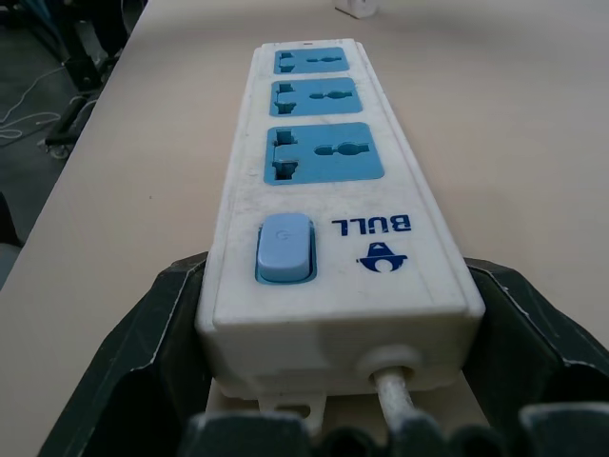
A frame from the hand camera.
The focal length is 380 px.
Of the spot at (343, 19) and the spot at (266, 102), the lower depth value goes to the spot at (266, 102).
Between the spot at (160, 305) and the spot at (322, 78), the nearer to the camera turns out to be the spot at (160, 305).
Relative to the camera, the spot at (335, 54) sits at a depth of 176 millimetres.
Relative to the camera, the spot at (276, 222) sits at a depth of 83 millimetres.
